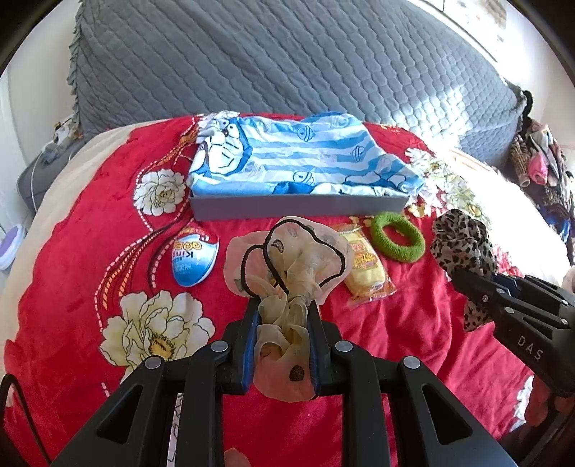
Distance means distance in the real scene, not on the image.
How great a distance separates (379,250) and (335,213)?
0.251 ft

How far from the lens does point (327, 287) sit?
0.381 feet

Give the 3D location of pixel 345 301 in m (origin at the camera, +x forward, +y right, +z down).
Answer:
(0.205, 0.059, 0.054)

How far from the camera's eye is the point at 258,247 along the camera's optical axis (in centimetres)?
11.3

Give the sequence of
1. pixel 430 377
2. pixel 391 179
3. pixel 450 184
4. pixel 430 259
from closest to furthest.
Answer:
pixel 430 377
pixel 430 259
pixel 391 179
pixel 450 184

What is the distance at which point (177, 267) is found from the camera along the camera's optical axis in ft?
0.64

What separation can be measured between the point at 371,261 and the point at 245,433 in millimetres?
200

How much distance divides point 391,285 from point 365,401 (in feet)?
0.58

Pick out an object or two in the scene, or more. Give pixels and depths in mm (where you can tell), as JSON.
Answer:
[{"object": "sheer cream scrunchie", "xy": [287, 258], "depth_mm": 113}, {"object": "blue-and-white striped cartoon cloth", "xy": [294, 151], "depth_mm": 382}, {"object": "yellow snack packet", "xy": [366, 269], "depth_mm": 209}, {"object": "green hair tie", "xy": [397, 237]}, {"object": "bed", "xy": [413, 323], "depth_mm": 195}, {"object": "grey quilted headboard cover", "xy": [287, 54]}]

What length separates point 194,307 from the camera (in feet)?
0.65

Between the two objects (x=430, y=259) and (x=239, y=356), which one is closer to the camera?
(x=239, y=356)

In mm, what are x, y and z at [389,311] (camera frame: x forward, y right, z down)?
(206, 110, 69)

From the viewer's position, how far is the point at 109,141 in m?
0.40

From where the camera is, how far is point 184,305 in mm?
200

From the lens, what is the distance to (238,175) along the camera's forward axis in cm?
32.5

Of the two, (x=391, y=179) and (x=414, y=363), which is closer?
(x=414, y=363)

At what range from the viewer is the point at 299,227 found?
11.4 centimetres

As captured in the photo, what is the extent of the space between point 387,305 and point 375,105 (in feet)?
2.18
